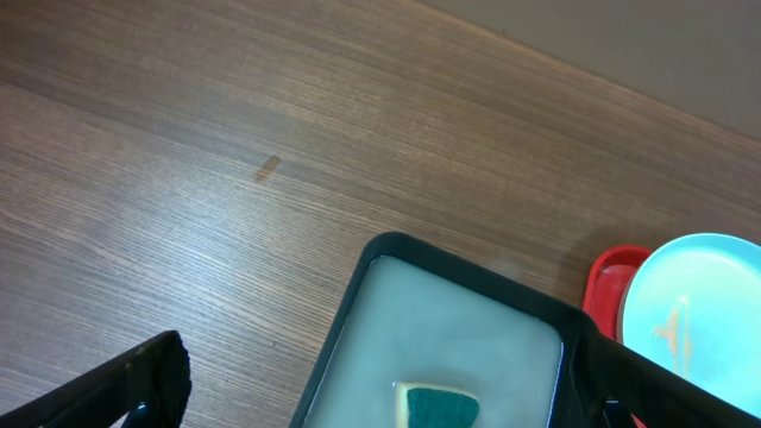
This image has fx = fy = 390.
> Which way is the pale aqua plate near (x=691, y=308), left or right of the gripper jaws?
Right.
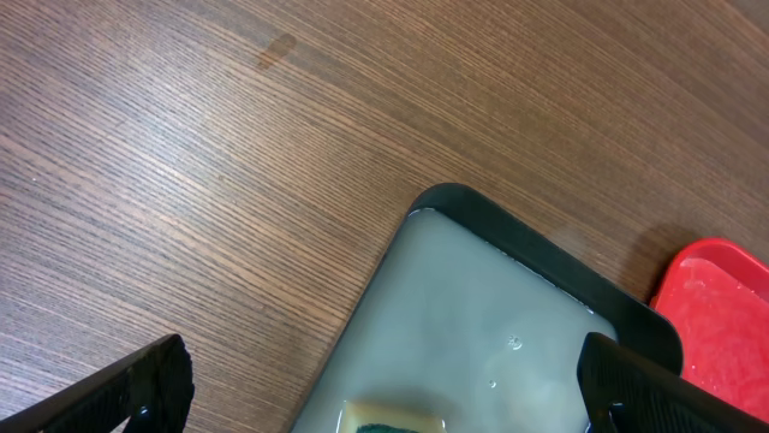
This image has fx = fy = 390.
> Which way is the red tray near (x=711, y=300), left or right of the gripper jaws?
Right.
